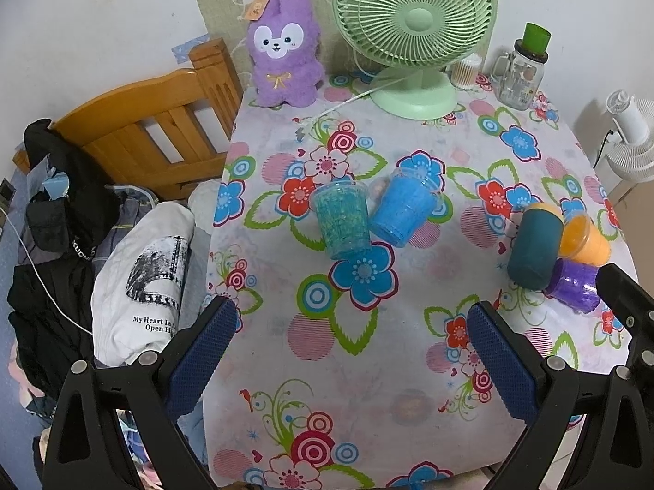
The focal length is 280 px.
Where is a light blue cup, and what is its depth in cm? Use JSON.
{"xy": [410, 201], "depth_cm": 32.8}
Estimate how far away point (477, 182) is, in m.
0.41
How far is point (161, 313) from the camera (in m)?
0.40
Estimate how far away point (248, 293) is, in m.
0.34
